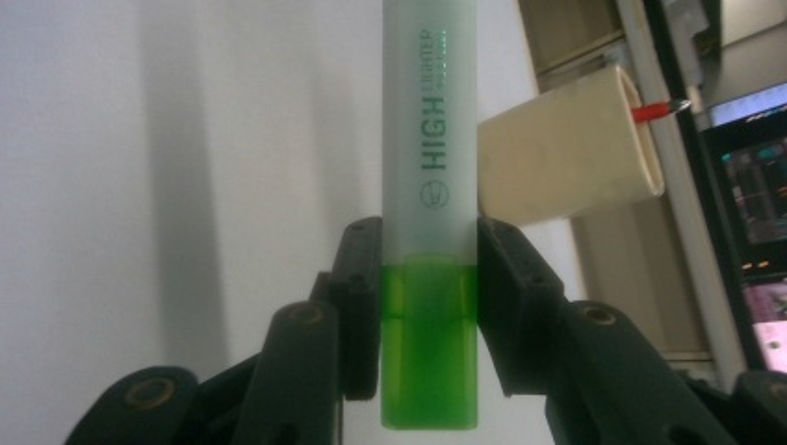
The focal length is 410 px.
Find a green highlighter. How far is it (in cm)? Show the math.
Pixel: (429, 199)
Edges: (383, 215), (476, 215)
Apparent size = 476 − 383 = 93 px
True size ≈ 1.9 cm
Distance = focal length × true size / apparent size = 410 × 1.9 / 93 = 8.4 cm
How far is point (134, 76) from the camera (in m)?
0.136
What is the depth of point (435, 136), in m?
0.083
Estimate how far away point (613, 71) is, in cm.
24.0
